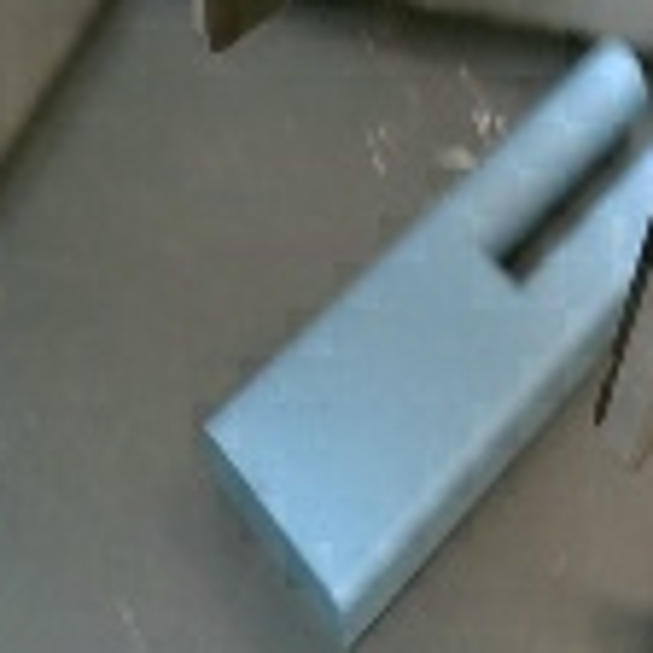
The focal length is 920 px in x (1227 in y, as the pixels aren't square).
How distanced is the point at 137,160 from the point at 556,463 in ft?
0.481

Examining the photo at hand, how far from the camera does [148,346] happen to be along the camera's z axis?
9.89 inches

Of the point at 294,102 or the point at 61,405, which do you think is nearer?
the point at 61,405

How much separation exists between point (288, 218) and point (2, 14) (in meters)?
0.103

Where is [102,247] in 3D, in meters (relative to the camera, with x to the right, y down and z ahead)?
(-0.065, -0.017, 0.270)

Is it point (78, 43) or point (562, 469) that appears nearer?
point (562, 469)

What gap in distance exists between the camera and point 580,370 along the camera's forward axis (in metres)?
0.227

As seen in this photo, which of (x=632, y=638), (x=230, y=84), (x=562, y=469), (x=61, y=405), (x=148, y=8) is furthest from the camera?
(x=148, y=8)

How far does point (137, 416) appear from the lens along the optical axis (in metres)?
0.240

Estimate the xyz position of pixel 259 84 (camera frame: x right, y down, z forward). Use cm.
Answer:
(-2.1, -5.9, 30.0)

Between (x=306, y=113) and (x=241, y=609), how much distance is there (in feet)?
0.422

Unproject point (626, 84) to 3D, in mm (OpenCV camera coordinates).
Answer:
(87, -52, 262)

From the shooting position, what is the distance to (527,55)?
29.7cm

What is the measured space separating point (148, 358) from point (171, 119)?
7.3 centimetres

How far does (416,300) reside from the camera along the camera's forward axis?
0.226 m

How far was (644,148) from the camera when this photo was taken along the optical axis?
0.273 m

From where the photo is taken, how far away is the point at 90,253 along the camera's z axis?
0.269m

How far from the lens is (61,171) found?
28.6cm

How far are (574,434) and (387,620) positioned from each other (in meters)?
0.060

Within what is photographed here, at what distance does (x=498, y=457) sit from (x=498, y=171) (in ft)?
0.211

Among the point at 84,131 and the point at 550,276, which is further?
the point at 84,131

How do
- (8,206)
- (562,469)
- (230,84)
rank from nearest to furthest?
(562,469)
(8,206)
(230,84)

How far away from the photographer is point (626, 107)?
26.3 cm
